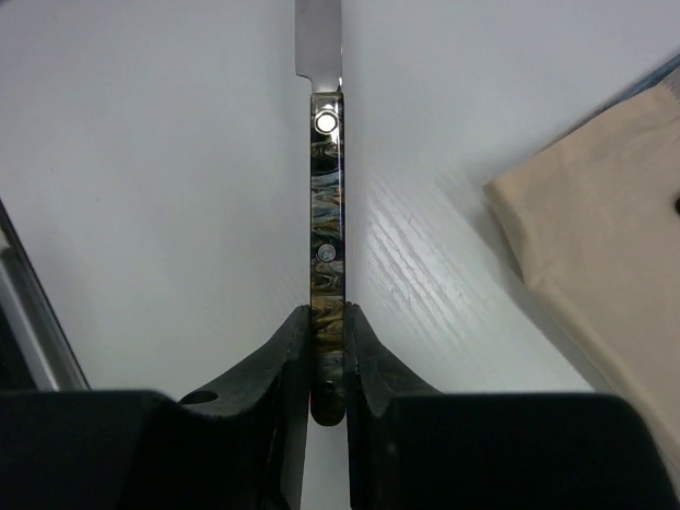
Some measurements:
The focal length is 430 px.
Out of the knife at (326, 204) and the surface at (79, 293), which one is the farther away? the surface at (79, 293)
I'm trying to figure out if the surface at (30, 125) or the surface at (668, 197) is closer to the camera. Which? the surface at (668, 197)
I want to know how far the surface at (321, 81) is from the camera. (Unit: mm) 152 mm
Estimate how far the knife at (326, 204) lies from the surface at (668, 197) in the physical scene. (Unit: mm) 155 mm
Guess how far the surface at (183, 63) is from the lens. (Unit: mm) 242 mm
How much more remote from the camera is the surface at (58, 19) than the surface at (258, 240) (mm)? 50 mm
